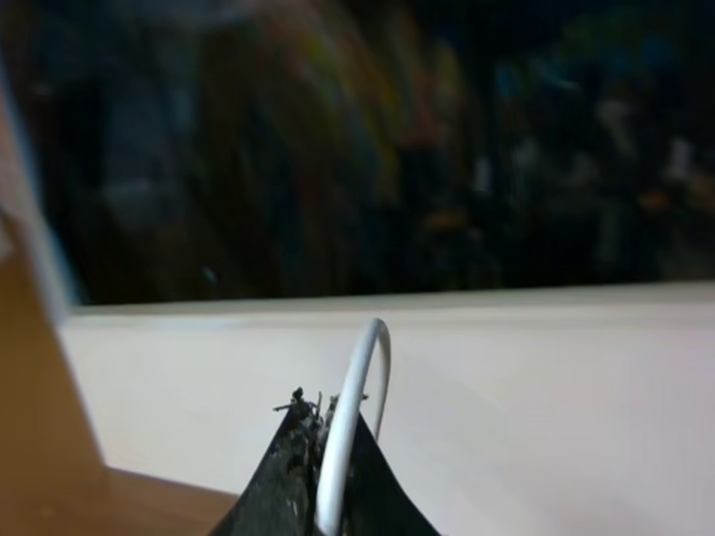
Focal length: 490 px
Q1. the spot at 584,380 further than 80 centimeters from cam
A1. no

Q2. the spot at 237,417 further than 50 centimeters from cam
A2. yes

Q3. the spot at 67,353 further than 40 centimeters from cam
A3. yes

